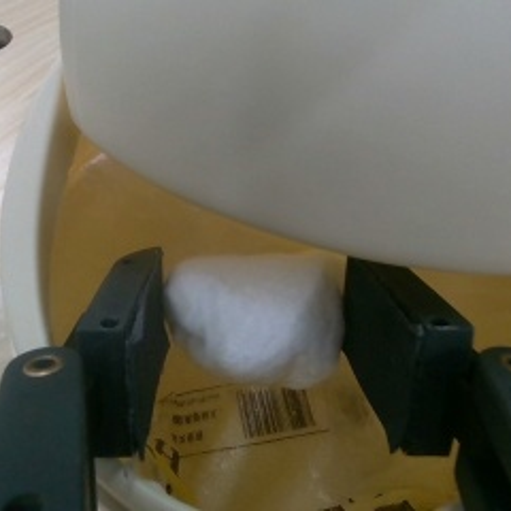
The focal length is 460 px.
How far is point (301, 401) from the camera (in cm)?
22.7
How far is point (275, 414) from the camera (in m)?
0.223
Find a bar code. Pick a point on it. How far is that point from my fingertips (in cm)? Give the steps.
Where the fingertips would meet: at (252, 282), depth ≈ 11.2 cm
Bar code: at (275, 409), depth ≈ 22.4 cm
Forward = object depth − fingertip depth = 22.4 − 11.2 = 11.2 cm
Right of the fingertips ≈ 2.2 cm
Down from the fingertips ≈ 6.9 cm
Total distance = √(forward² + right² + down²) = √(11.2² + 2.2² + 6.9²) = 13.3 cm
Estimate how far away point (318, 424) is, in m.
0.221
